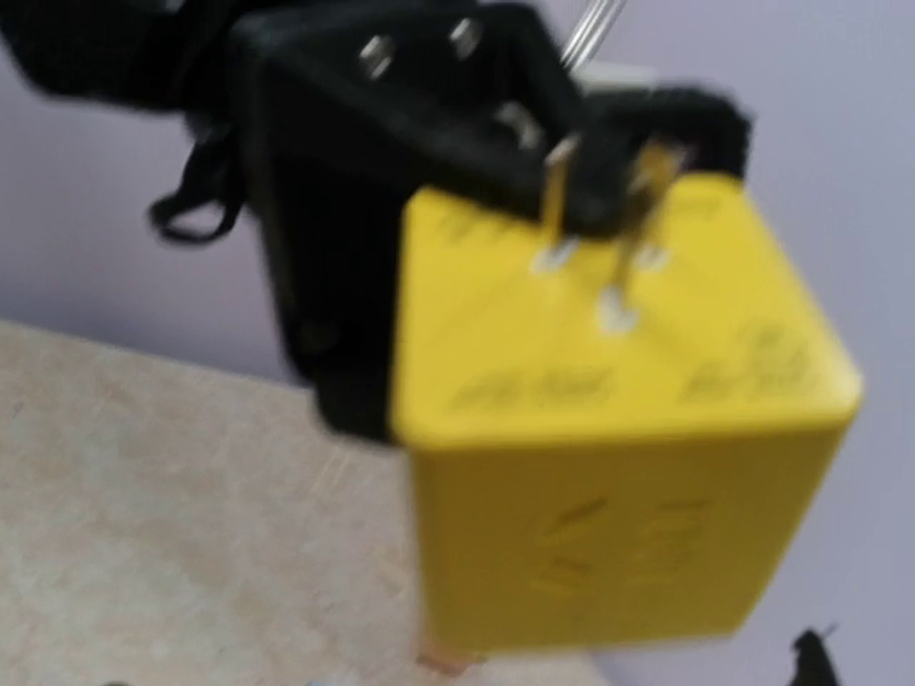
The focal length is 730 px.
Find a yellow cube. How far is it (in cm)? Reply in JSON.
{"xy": [615, 482], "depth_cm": 9.2}
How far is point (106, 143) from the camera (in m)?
0.67
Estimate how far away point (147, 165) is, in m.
0.70
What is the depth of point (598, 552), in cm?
10.1
